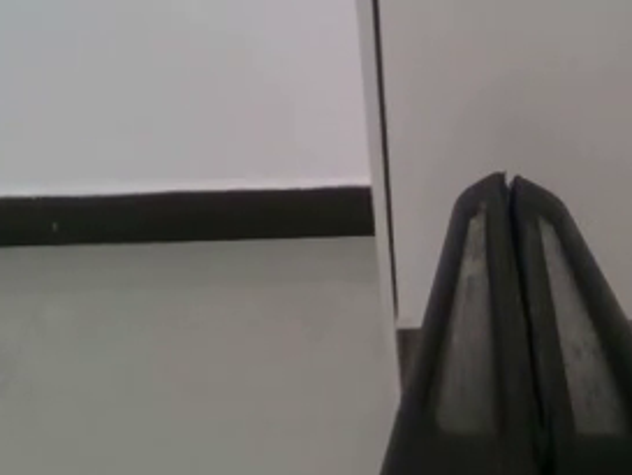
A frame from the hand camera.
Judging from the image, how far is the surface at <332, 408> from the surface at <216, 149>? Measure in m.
0.295 m.

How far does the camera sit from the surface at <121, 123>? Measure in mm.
811 mm.

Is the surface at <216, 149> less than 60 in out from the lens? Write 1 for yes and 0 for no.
1

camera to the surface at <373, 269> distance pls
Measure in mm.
826 mm.

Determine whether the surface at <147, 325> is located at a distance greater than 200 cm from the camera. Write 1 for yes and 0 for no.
0

